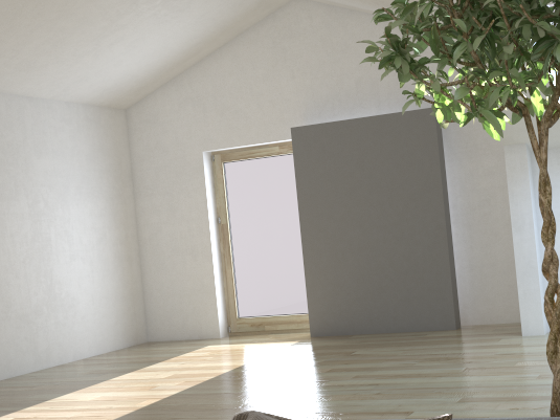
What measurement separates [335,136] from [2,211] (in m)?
3.38

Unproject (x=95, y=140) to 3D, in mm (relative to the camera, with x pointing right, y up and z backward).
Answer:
(-2059, 775, -10658)

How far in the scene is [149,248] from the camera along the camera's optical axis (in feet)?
36.5

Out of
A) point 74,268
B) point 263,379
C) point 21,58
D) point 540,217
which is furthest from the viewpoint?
point 74,268

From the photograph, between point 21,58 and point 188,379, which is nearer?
point 188,379

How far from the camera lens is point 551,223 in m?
2.27

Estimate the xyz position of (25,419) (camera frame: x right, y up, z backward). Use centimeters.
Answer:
(-177, -147, -666)

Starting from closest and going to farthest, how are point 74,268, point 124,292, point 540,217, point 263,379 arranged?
point 263,379 → point 540,217 → point 74,268 → point 124,292

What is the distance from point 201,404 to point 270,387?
64cm

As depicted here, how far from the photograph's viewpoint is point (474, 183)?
9.38 metres

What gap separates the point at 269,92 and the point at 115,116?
192 centimetres

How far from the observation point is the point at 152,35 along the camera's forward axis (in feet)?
31.5

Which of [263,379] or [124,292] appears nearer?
[263,379]

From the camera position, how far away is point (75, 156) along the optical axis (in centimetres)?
1032

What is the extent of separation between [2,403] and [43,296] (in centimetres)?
223

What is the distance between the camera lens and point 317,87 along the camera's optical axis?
1014 cm

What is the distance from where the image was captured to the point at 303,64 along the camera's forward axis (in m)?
10.2

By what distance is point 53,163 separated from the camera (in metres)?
9.99

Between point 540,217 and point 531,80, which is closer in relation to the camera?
point 531,80

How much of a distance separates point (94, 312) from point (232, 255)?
1679mm

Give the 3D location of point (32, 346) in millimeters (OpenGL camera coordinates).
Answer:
(-2439, -1352, -9432)

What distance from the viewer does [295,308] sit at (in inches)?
415

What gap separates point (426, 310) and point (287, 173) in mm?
2357
